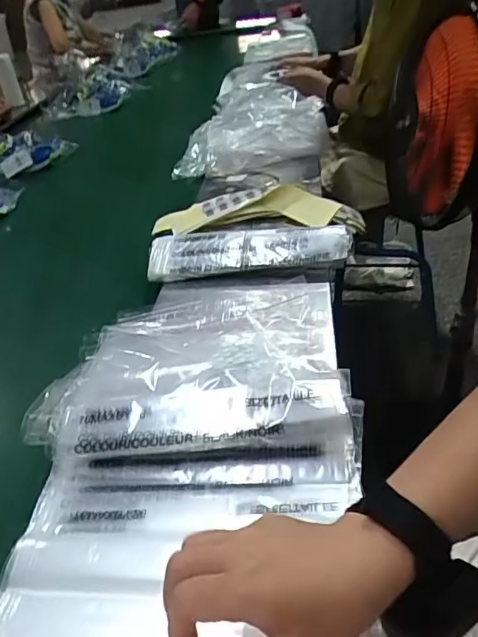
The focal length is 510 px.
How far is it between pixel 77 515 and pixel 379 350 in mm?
1520

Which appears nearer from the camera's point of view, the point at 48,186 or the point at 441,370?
the point at 48,186

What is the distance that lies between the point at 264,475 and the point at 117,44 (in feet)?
7.732

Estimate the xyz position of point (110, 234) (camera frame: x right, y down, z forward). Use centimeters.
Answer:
(-32.2, -21.0, 127.2)

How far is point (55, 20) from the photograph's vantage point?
229.5 cm

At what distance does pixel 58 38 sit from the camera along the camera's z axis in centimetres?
232.0

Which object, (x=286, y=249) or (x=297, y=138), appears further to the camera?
(x=297, y=138)

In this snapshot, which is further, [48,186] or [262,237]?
[48,186]

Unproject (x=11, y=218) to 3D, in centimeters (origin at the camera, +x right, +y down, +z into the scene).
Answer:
(-47.7, -21.0, 106.4)

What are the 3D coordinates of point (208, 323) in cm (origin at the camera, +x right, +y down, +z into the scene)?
(-3.7, 0.6, 61.5)

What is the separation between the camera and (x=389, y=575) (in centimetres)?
27.2

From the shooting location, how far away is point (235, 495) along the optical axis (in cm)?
42.2

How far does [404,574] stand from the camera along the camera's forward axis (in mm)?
274

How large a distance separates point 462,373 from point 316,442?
2.687 ft

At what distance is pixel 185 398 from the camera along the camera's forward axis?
1.526 ft

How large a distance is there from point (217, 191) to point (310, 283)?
0.439 metres

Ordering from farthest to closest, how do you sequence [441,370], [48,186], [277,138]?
1. [441,370]
2. [48,186]
3. [277,138]

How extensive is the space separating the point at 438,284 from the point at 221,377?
179.7 cm

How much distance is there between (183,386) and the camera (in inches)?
18.64

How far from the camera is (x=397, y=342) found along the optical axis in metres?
1.779

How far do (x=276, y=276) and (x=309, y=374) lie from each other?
27.2 centimetres

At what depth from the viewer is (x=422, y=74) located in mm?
731

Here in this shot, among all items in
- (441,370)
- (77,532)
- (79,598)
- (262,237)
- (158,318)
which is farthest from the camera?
(441,370)
